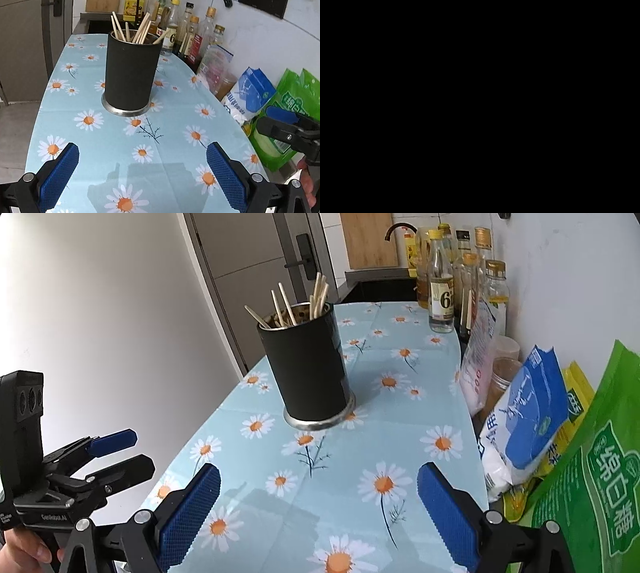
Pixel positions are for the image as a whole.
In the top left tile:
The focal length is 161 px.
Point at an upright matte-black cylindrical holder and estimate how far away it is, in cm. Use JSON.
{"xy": [131, 74], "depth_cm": 29.2}
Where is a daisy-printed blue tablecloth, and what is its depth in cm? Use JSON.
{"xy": [101, 149], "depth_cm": 27.1}
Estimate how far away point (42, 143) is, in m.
0.247
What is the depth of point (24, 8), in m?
0.860
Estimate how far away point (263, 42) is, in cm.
32.5
